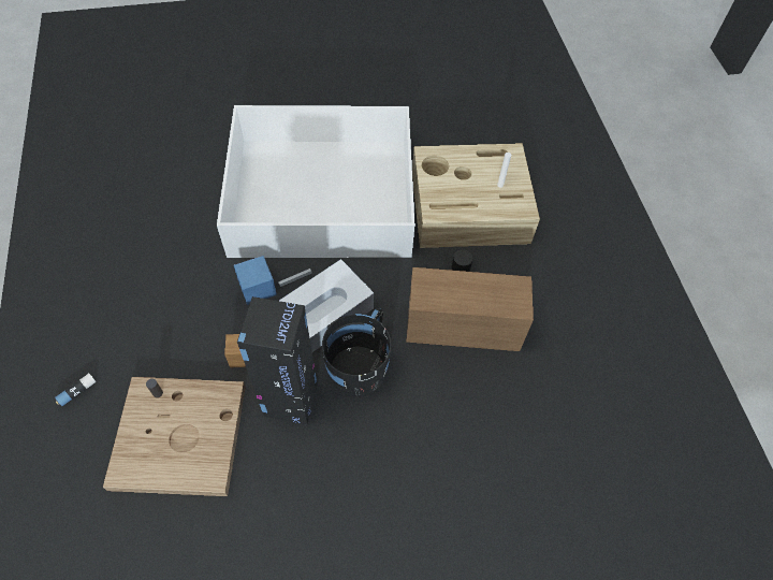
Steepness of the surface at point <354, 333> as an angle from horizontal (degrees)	85 degrees
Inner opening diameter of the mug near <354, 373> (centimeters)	8.2 centimeters
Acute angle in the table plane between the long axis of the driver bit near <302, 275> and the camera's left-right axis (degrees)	29 degrees
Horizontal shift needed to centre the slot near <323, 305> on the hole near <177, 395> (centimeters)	21.7 centimeters
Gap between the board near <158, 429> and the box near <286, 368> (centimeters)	3.0 centimeters
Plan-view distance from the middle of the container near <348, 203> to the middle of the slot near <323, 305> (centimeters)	22.3 centimeters
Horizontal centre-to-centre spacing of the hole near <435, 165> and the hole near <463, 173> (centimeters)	4.3 centimeters
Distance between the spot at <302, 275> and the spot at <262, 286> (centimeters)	6.8 centimeters
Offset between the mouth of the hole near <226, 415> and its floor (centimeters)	1.4 centimeters
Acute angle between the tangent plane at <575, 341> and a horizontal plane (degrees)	0 degrees
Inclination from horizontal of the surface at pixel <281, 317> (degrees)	0 degrees
